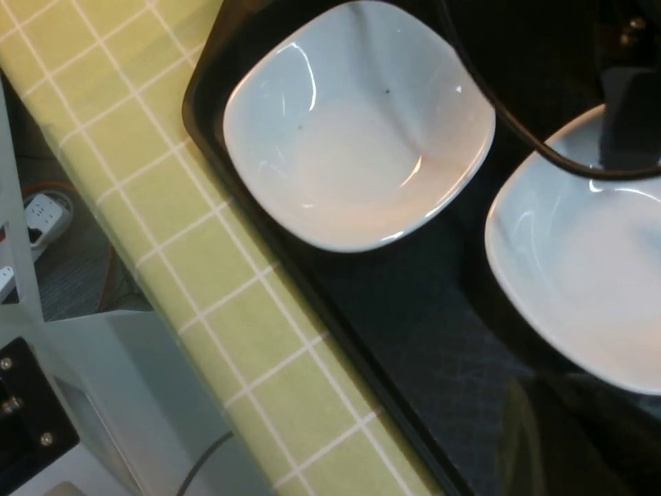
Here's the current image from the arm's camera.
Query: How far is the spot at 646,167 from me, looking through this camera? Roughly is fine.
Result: About 27cm
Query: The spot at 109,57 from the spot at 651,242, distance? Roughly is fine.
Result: About 33cm
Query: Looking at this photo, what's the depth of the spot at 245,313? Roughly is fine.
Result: About 33cm
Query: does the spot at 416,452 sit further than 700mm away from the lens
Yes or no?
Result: No
